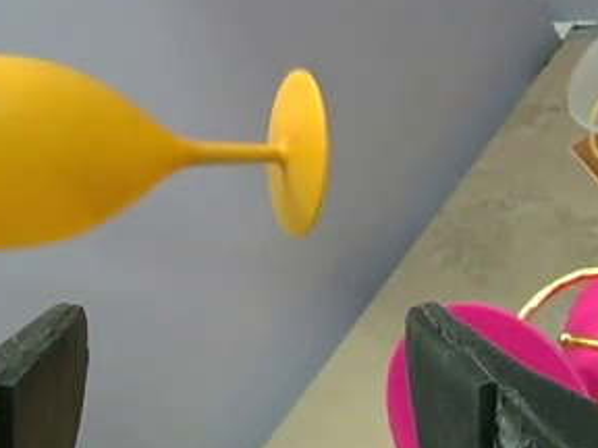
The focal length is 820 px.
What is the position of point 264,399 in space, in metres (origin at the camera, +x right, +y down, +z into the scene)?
(-0.037, 0.185, 0.859)

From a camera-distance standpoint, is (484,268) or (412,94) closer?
(484,268)

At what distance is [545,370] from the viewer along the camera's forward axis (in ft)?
0.711

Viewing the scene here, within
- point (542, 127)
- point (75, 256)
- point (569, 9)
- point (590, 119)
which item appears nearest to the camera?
point (590, 119)

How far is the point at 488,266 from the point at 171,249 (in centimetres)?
30.5

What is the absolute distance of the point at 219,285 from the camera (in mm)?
811

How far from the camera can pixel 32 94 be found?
0.987ft

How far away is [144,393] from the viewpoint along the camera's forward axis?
784 millimetres

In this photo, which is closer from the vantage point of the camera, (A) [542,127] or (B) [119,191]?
(B) [119,191]

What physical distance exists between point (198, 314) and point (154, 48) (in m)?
0.259

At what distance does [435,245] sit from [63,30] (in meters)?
0.427

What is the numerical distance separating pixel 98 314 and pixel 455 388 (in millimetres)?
669

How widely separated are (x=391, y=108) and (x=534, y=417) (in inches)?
32.11

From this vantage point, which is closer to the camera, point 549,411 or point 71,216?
point 549,411

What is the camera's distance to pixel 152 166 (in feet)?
1.066

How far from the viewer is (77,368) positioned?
138 millimetres

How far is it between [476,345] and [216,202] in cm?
68.4

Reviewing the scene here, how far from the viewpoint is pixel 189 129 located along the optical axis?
2.532 feet

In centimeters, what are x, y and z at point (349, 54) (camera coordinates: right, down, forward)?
(5.2, -17.6, 85.5)

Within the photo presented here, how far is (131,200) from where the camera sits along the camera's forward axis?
326 millimetres

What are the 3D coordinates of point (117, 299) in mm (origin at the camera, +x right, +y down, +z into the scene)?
(-171, 71, 757)

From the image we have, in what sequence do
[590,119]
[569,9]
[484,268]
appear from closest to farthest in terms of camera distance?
[590,119] < [484,268] < [569,9]

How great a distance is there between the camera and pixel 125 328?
765mm
